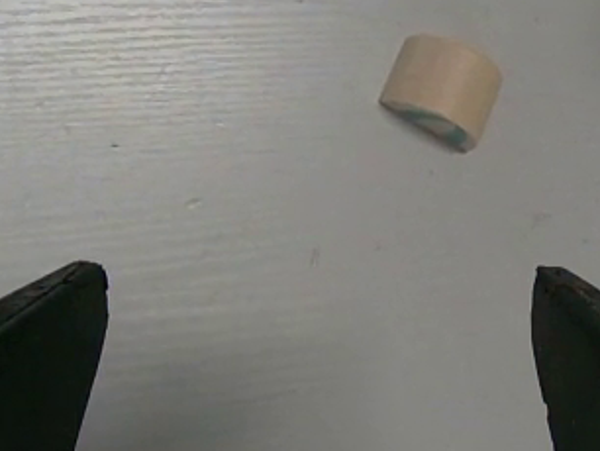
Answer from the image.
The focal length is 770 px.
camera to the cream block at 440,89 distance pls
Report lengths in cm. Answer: 27.9 centimetres
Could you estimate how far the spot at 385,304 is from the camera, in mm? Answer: 295 millimetres
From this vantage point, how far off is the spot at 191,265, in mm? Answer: 270 millimetres
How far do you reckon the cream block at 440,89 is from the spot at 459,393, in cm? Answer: 12.1 centimetres
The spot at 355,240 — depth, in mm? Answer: 290 millimetres
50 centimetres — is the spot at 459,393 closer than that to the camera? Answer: Yes
